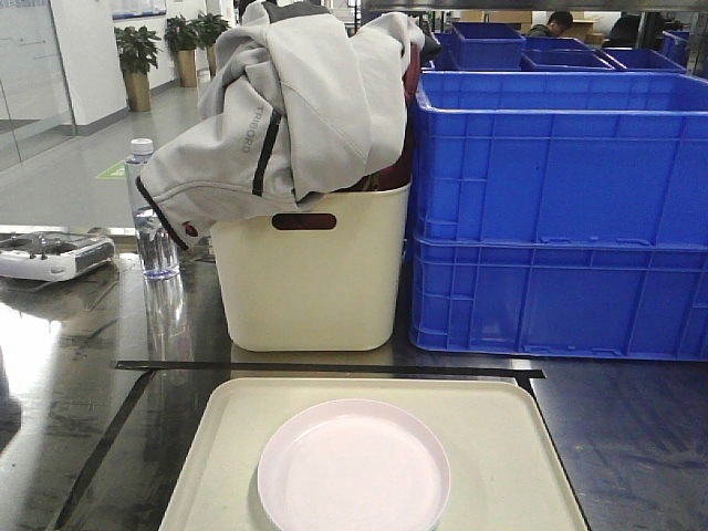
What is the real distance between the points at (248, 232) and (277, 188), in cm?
13.2
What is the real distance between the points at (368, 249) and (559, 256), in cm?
23.6
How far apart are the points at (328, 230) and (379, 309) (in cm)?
12.9
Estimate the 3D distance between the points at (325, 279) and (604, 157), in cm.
35.4
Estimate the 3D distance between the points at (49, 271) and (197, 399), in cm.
39.9
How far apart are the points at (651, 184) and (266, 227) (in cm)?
44.8
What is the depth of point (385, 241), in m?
0.66
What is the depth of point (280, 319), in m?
0.70
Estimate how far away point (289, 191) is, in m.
0.54
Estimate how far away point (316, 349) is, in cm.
72.5
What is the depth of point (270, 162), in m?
0.52
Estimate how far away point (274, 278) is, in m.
0.68
